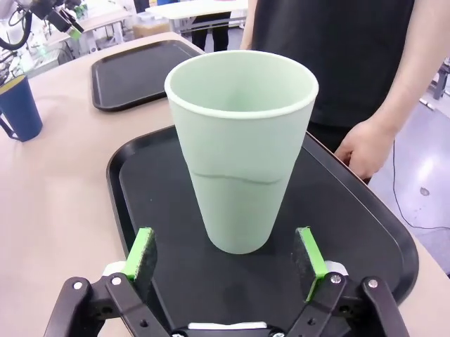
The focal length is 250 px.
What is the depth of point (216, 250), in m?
0.238
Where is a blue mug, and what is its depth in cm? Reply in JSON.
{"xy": [19, 107], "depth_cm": 33.8}
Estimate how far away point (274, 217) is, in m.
0.205
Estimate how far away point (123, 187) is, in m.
0.299
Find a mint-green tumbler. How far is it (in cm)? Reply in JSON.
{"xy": [240, 144], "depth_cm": 12.3}
